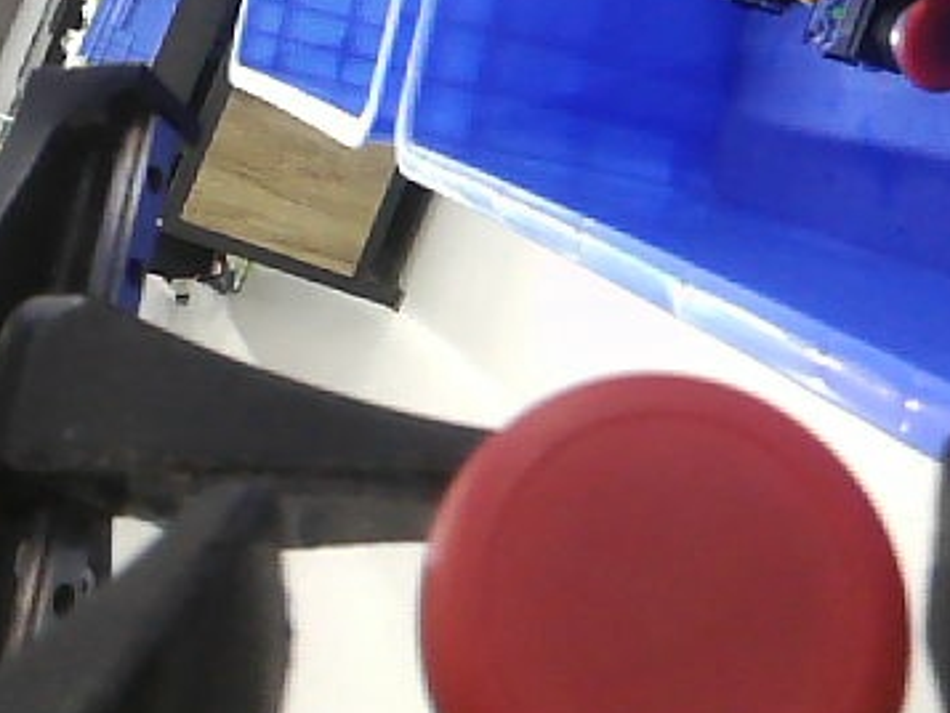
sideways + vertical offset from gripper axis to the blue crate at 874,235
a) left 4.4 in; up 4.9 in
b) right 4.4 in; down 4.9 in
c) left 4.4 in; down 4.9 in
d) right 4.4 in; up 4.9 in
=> b) right 4.4 in; down 4.9 in
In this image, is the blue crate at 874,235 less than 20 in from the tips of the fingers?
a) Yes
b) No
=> a) Yes
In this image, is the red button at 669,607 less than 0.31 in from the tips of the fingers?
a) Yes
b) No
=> b) No
